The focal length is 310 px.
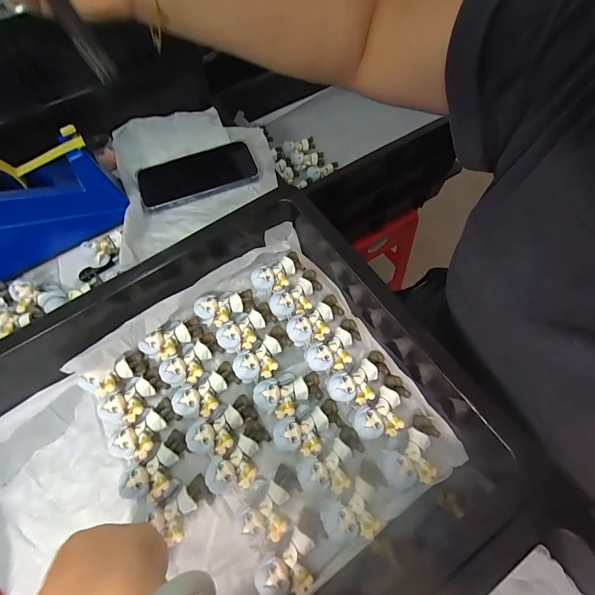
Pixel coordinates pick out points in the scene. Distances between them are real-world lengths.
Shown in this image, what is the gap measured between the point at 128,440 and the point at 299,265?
241 mm

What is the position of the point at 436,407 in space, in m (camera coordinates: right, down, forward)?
(0.121, 0.096, 0.273)

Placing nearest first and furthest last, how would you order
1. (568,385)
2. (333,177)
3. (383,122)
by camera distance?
(568,385)
(333,177)
(383,122)

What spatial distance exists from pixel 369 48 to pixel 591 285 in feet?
0.86

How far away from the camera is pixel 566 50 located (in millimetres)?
183

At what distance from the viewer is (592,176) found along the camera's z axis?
7.24 inches

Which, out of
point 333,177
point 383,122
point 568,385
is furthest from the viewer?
point 383,122

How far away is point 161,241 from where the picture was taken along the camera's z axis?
1.269ft

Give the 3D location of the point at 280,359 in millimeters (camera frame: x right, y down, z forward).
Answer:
(-18, 64, 323)

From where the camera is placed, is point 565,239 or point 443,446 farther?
point 443,446

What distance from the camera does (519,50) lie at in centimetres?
19.9

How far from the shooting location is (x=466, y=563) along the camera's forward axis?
184 millimetres

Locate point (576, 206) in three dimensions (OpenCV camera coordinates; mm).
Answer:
(172, -56, 192)

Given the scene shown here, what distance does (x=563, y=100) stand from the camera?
189 mm

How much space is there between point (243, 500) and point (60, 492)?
0.17 meters

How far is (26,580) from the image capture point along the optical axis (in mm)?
255

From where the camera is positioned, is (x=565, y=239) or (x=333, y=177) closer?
(x=565, y=239)

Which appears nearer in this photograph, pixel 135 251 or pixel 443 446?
pixel 443 446

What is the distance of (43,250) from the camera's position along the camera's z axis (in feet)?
1.27

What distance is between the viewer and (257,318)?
1.062 ft

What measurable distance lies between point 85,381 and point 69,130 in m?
0.28

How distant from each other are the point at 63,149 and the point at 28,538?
0.38 metres

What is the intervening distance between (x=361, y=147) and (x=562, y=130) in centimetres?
62.2
